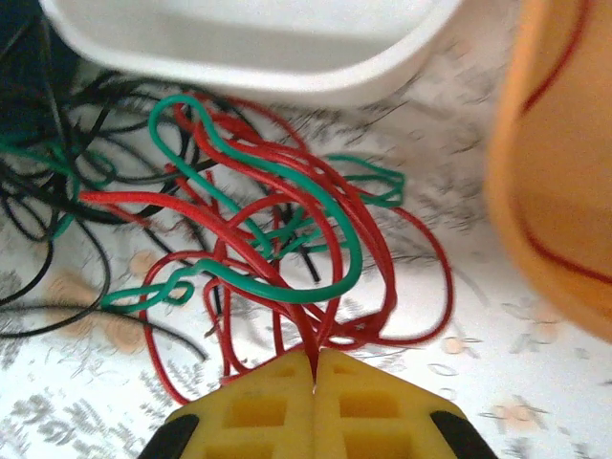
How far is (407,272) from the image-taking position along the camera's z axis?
0.17m

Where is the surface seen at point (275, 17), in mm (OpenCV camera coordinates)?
(-16, -105, 185)

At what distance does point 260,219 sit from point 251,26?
3.87 inches

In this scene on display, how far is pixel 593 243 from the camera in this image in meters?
0.15

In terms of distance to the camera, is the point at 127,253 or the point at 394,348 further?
the point at 127,253

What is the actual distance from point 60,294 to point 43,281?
0.58 inches

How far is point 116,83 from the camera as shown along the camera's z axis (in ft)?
0.65

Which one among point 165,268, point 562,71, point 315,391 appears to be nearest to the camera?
point 315,391

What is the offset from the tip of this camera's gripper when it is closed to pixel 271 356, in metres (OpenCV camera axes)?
(-0.020, 0.029, 0.096)

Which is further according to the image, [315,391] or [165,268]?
[165,268]

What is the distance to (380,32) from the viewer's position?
0.17 m

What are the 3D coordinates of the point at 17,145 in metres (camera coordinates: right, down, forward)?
(-0.146, -0.042, 0.185)

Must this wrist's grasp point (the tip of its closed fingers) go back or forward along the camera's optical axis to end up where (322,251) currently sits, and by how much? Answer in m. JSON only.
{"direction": "forward", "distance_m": 0.087}

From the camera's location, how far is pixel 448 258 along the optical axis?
6.60 inches

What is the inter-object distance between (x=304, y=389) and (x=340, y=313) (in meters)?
0.11

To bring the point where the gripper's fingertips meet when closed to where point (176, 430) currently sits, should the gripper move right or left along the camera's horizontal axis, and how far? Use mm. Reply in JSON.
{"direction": "left", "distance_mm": 22}

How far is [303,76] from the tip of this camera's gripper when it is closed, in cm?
8.6

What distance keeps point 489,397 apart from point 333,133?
0.458 ft

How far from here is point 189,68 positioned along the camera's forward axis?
126 mm

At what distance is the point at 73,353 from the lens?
0.721 feet

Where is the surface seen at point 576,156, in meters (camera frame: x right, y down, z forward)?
(0.112, -0.030, 0.154)

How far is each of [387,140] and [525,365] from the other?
11.7cm

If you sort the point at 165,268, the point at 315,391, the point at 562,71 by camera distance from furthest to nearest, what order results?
the point at 165,268 → the point at 562,71 → the point at 315,391

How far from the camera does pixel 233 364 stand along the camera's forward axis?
179 millimetres

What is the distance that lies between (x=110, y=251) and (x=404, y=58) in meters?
0.18

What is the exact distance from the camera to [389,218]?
17.4 cm

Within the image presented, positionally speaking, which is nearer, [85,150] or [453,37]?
[453,37]
